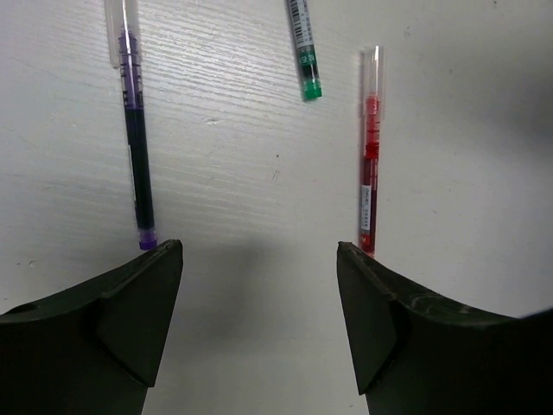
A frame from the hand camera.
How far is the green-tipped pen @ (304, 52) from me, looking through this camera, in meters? 0.190
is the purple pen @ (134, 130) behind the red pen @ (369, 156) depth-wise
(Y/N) N
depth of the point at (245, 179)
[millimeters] 202
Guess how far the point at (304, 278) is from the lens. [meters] 0.227
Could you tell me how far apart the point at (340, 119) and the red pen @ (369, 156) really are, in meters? 0.029
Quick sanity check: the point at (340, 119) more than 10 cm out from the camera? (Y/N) Y
